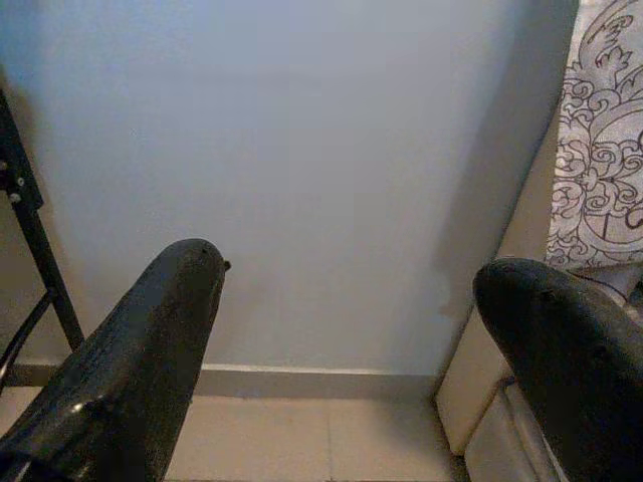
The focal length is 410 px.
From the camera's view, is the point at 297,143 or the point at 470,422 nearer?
the point at 297,143

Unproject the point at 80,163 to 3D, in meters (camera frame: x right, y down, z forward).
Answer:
(-0.346, -0.107, 0.583)

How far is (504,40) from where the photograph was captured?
1.616 ft

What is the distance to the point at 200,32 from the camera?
0.48m

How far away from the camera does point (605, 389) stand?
0.06 m

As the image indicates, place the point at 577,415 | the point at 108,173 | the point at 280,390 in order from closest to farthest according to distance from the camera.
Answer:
the point at 577,415 → the point at 108,173 → the point at 280,390

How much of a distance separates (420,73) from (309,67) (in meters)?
0.14

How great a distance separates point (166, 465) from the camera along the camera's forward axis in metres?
0.07

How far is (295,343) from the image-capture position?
816mm

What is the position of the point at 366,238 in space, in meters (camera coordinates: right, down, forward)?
(0.074, 0.002, 0.671)

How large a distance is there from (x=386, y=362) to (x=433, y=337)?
4.51 inches

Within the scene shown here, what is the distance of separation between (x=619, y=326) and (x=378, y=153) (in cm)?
53.4

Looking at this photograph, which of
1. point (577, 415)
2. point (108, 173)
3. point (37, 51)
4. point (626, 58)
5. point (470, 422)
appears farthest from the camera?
point (470, 422)

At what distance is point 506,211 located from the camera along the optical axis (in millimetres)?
635

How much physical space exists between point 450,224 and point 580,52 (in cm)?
32.0

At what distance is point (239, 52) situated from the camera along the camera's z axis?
0.50 metres

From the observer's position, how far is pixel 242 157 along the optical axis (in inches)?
22.97

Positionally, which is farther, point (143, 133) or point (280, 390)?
point (280, 390)

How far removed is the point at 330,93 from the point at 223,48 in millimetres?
143

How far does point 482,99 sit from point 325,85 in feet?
0.69

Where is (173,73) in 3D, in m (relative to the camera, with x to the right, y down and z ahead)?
(-0.188, -0.207, 0.513)

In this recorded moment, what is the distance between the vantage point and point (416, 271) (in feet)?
2.34

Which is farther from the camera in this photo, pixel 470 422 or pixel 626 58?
pixel 470 422
